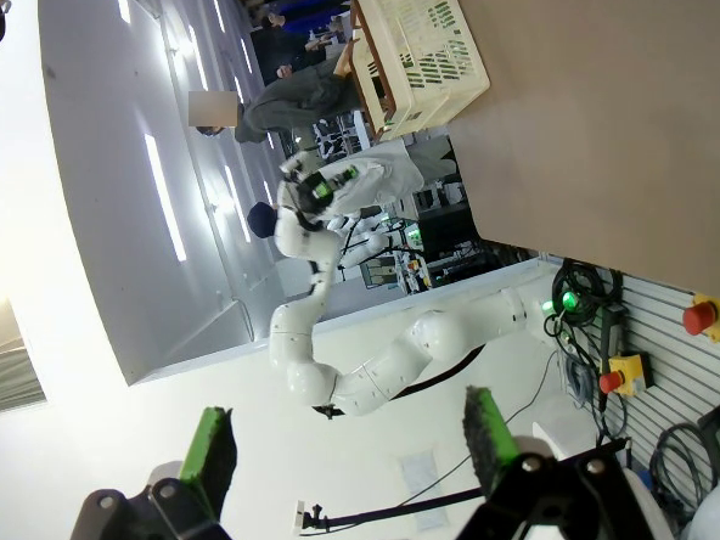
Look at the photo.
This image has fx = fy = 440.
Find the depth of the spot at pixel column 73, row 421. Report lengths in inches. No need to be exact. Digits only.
82
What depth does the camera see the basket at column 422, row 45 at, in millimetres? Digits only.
752
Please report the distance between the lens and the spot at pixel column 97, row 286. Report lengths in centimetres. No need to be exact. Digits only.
219
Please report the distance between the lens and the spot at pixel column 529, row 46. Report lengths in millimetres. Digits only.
583
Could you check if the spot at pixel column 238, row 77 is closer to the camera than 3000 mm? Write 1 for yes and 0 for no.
0
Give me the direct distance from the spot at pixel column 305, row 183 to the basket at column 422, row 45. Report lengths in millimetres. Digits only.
459
